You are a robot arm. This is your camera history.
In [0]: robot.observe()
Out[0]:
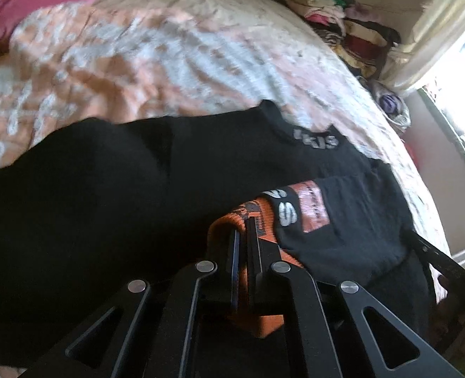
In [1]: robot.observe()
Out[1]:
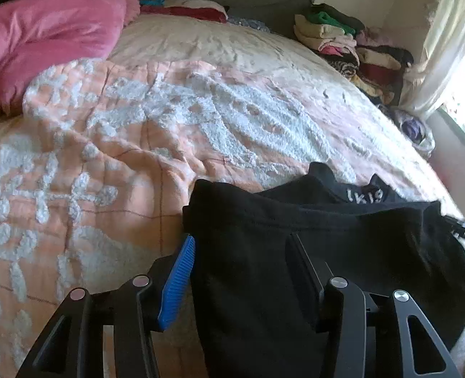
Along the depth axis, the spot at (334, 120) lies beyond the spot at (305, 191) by 21.9cm.
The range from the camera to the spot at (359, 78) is 128.8cm.
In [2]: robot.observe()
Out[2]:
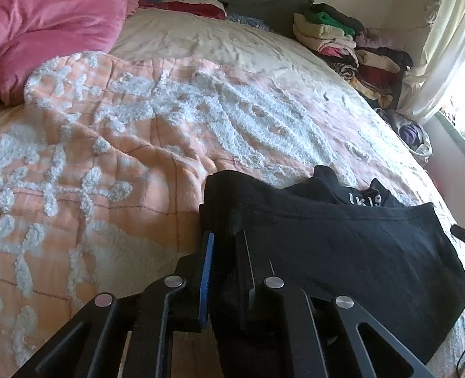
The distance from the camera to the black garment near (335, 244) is 17.5cm.
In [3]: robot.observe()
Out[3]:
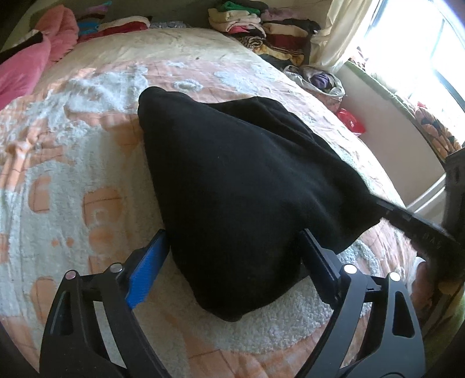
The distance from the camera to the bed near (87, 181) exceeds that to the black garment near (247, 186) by 3.2cm.
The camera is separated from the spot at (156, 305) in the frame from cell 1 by 6.7cm.
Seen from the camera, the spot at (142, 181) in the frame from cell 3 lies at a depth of 16.6cm.
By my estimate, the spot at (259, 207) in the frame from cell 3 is 10.7cm from the camera.
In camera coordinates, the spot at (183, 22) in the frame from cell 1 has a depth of 86.8cm.
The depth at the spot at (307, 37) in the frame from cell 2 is 132.8cm.
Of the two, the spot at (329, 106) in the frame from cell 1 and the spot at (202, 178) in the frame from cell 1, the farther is the spot at (329, 106) in the frame from cell 1.
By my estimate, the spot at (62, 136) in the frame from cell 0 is 10.5cm from the camera.
